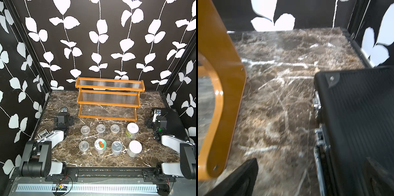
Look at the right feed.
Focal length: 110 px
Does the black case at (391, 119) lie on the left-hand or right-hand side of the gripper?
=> To reach the black case at (391, 119), the hand has to go right.
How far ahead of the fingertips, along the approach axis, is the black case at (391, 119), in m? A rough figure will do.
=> The along-axis distance from the fingertips to the black case at (391, 119) works out to 0.06m.
